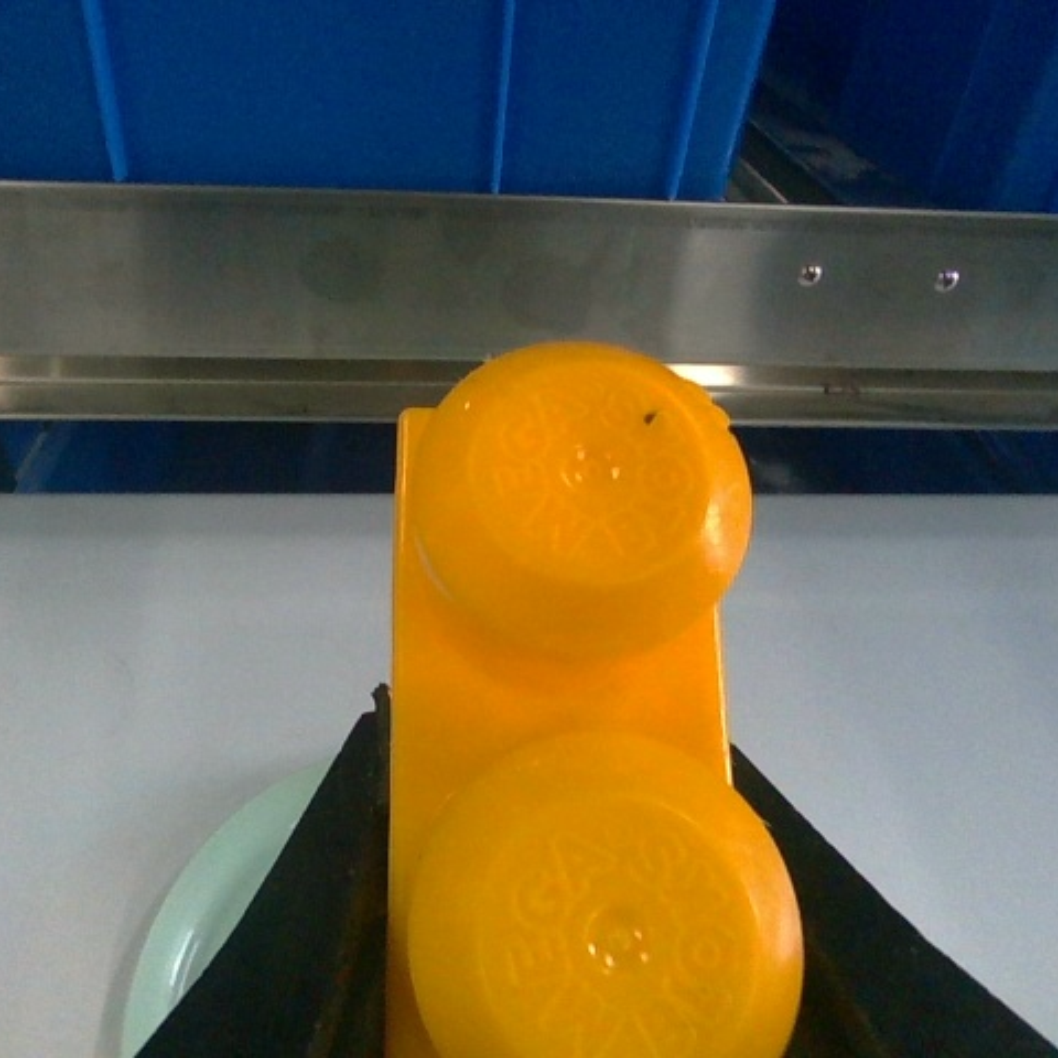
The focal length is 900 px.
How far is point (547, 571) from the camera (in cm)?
6.4
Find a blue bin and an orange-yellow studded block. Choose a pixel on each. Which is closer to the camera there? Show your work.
Blue bin: pixel (303, 89), depth ≈ 29.6 cm
Orange-yellow studded block: pixel (574, 640), depth ≈ 6.8 cm
Comparison: 6.8 < 29.6
Closer to the camera: orange-yellow studded block
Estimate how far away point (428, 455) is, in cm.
7.1
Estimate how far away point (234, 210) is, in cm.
31.1
